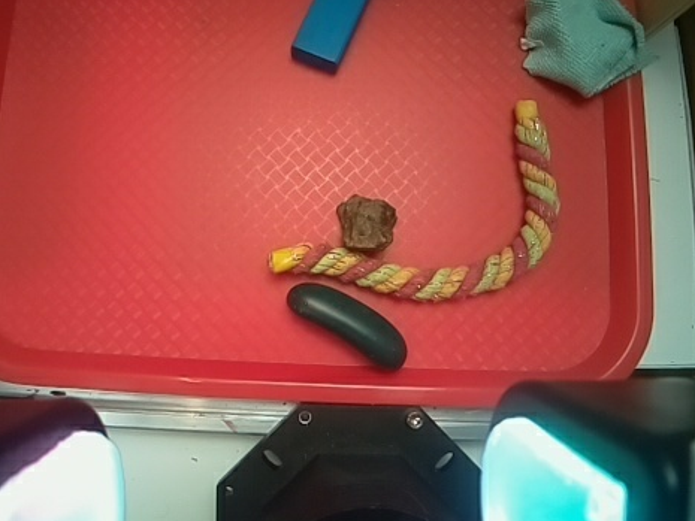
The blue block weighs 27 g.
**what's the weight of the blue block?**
The blue block weighs 27 g.

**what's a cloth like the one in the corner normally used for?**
It's normally used for wiping or drying things.

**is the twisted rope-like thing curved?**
Yes, it bends.

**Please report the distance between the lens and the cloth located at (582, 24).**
12 inches

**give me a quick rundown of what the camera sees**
A red tray with a textured base holds a curved, twisted multicolored rope-like item, a small brown lump, a dark green elongated object and a blue block. A crumpled blue-green cloth sits in the top right corner. Parts of the gripper show along the bottom edge.

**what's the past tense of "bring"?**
The past tense of "bring" is "brought".

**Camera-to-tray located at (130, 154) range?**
11 inches

